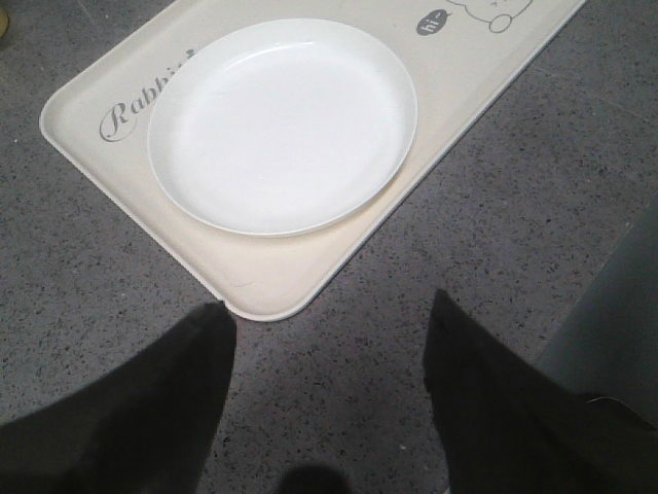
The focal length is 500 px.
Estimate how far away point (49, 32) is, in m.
0.450
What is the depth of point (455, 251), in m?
0.305
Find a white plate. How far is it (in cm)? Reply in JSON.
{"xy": [284, 126], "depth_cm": 36.1}
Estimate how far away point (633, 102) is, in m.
0.339
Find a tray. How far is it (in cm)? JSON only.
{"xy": [463, 48], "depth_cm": 37.8}
